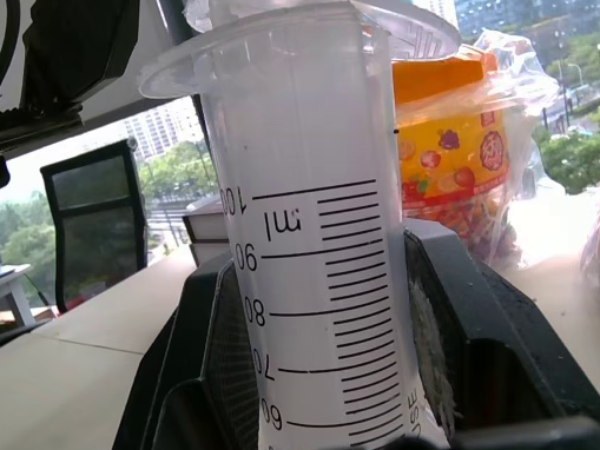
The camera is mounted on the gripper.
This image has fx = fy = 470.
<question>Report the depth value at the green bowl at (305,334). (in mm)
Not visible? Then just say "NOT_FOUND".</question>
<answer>NOT_FOUND</answer>
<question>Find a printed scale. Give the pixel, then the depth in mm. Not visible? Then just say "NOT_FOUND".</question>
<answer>(321,306), 81mm</answer>
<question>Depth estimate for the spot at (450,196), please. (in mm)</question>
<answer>372</answer>
